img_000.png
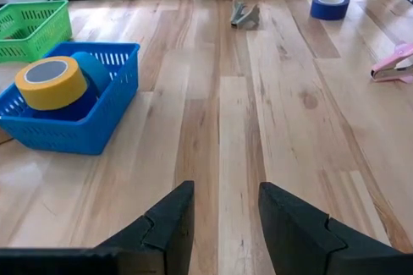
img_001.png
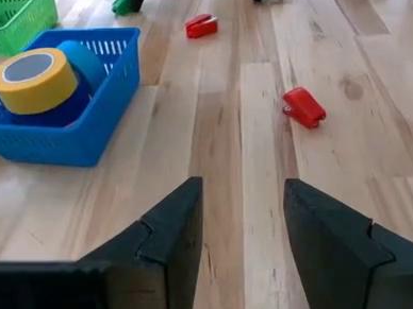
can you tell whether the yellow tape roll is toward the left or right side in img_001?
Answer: Left.
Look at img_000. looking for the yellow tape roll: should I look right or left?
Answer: Left.
